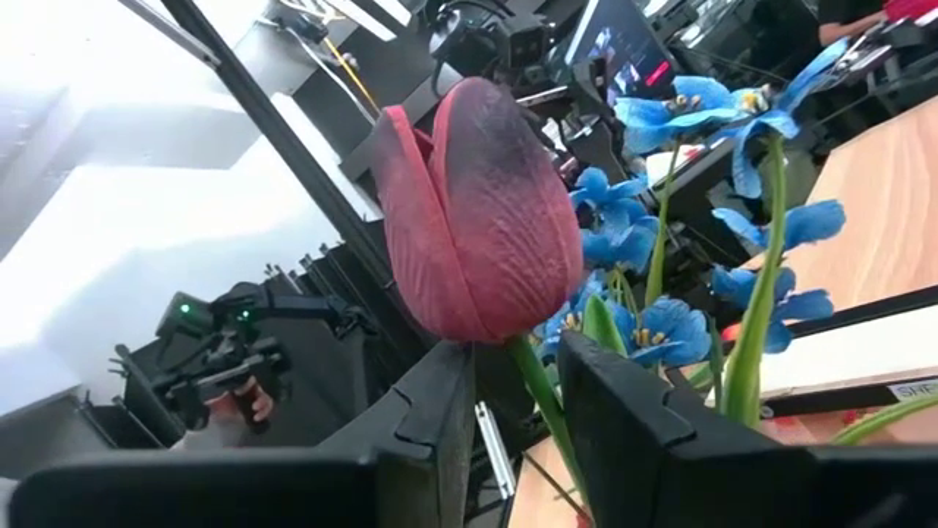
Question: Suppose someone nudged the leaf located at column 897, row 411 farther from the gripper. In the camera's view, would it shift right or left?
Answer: right

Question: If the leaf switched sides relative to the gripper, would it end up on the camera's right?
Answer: no

